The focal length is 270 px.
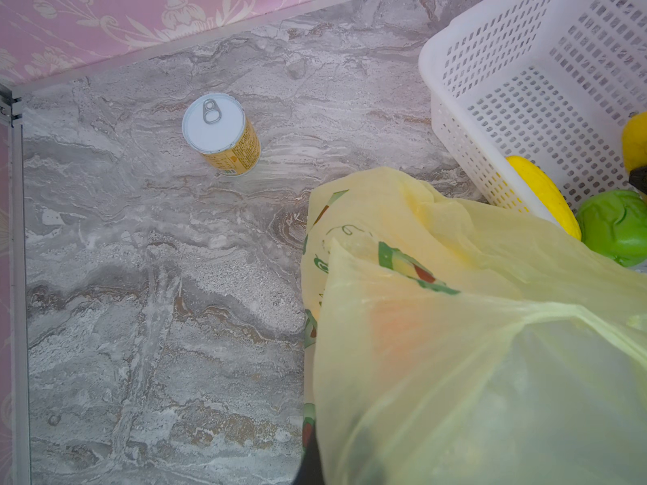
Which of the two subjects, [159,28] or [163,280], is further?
[159,28]

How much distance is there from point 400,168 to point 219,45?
1.098ft

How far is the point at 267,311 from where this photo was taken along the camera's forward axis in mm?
339

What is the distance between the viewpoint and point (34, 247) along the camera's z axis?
0.386 meters

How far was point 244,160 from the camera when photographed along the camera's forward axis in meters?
0.357

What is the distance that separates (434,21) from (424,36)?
31mm

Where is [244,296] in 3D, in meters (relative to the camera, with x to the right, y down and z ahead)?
(-0.097, 0.062, 0.345)

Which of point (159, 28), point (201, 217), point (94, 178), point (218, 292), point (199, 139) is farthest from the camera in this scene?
point (159, 28)

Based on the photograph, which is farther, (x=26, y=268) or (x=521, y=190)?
(x=26, y=268)

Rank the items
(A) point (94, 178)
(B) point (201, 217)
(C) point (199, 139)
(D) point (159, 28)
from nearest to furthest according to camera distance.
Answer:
(C) point (199, 139) → (B) point (201, 217) → (A) point (94, 178) → (D) point (159, 28)

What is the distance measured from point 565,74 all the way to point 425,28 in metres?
0.208

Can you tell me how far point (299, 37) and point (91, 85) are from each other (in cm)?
32.5

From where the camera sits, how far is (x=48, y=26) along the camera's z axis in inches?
16.04

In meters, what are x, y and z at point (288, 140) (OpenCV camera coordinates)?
(-0.048, -0.134, 0.384)

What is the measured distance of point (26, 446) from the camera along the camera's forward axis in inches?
13.18

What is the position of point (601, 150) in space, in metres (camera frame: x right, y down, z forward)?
(0.371, -0.115, 0.335)

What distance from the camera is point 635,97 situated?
1.002 feet

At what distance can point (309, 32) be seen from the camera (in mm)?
420

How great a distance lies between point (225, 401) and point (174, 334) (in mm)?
97

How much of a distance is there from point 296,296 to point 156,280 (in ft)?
0.589

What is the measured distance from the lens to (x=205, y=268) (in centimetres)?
35.8

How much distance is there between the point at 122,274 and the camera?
1.202ft

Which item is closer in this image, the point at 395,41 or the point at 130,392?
the point at 130,392
